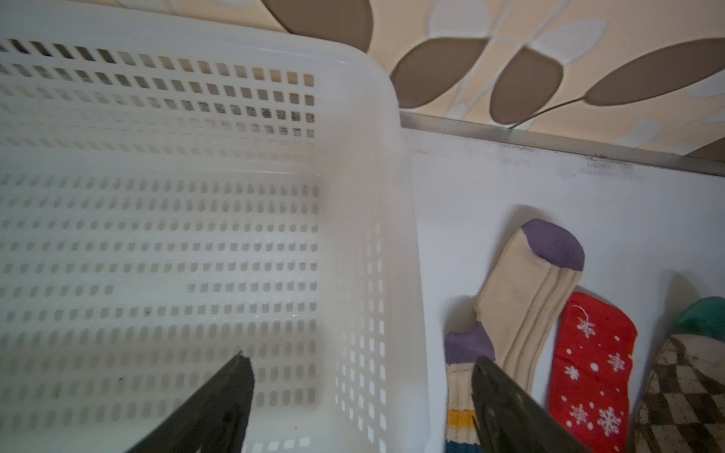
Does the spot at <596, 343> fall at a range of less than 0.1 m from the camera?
nope
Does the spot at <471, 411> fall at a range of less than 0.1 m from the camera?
nope
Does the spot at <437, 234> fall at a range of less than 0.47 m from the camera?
yep
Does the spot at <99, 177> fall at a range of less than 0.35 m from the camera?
yep
